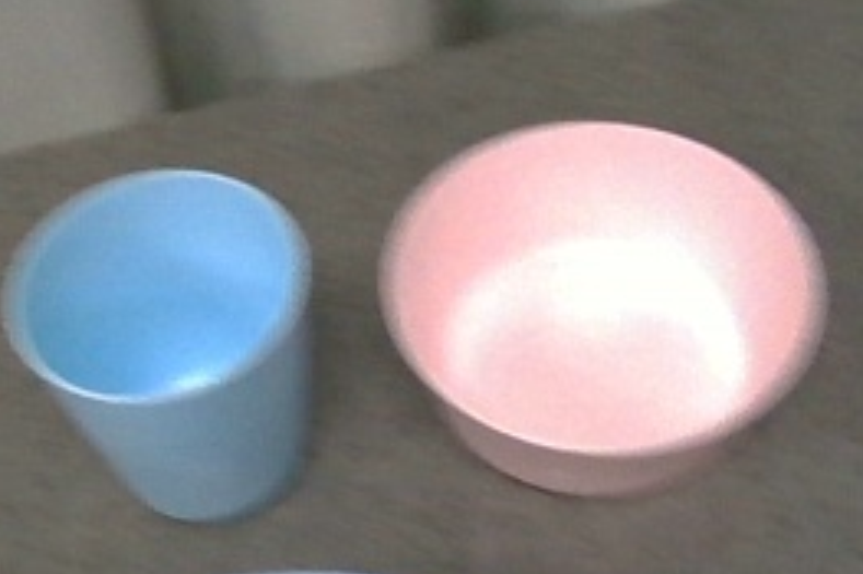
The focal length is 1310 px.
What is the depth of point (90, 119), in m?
0.489
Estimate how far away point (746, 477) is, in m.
0.373
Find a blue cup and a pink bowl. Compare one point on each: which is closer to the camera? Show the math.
Blue cup: at (162, 283), depth ≈ 37.3 cm
Pink bowl: at (598, 290), depth ≈ 41.1 cm
Comparison: 37.3 < 41.1
Answer: blue cup
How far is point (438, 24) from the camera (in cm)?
50.6
